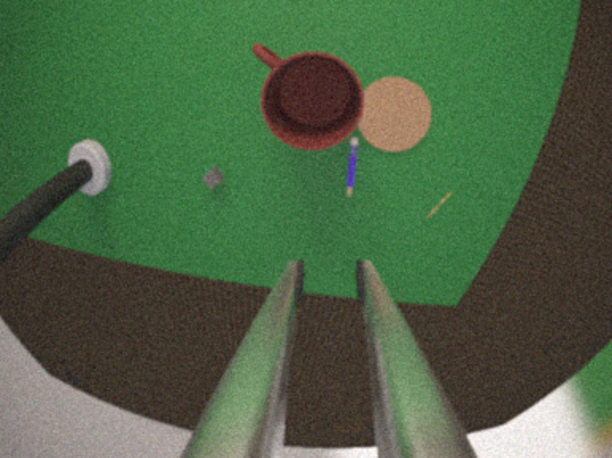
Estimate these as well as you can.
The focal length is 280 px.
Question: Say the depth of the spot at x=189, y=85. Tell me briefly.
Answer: Maybe 11.8 inches.

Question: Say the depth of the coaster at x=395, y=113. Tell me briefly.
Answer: Maybe 12.0 inches.

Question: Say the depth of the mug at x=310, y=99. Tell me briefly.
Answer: Maybe 12.0 inches.

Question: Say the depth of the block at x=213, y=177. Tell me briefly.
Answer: Maybe 13.7 inches.

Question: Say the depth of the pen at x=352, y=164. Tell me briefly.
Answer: Maybe 13.5 inches.

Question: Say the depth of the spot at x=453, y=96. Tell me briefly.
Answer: Maybe 11.3 inches.

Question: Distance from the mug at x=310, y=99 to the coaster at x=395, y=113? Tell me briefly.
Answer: Estimated: 4.1 inches.

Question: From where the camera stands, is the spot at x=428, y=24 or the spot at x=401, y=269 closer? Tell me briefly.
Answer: the spot at x=428, y=24

